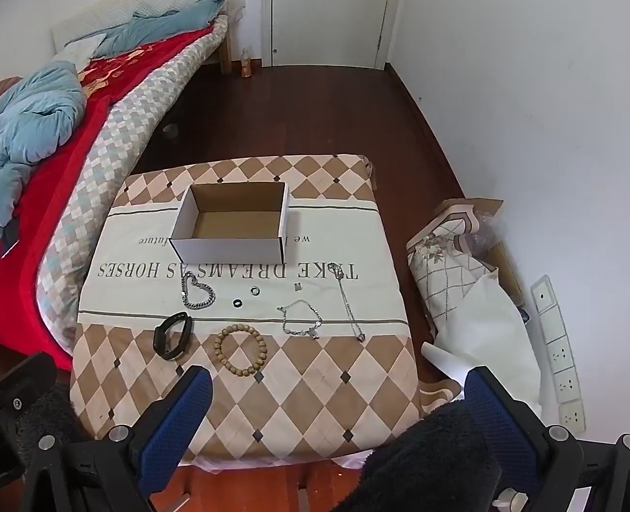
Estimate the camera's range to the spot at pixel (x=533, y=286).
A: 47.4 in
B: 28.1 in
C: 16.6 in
B
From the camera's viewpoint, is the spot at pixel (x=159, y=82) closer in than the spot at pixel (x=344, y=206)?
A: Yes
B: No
B
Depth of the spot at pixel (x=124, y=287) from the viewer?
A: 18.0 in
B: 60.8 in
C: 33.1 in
A
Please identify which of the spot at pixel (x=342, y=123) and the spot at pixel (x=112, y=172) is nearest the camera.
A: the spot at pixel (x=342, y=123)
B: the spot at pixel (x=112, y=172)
B
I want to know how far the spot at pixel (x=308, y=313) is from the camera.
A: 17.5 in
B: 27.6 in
A
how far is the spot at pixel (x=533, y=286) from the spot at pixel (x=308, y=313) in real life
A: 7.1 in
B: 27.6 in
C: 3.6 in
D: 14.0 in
B
